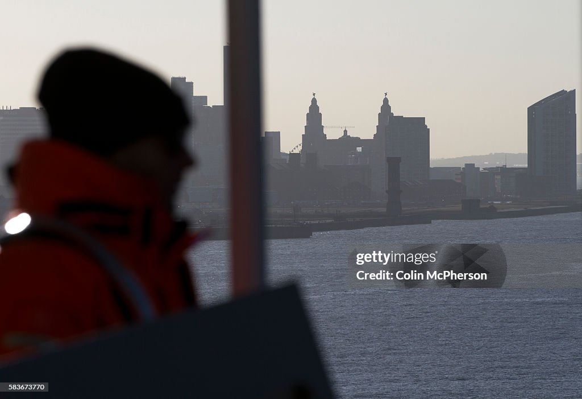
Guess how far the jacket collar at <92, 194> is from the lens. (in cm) 197.1
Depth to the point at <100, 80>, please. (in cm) 209.0
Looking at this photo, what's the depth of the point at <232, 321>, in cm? 187.2
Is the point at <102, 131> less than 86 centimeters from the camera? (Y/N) N.
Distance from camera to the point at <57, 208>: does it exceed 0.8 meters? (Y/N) Y.
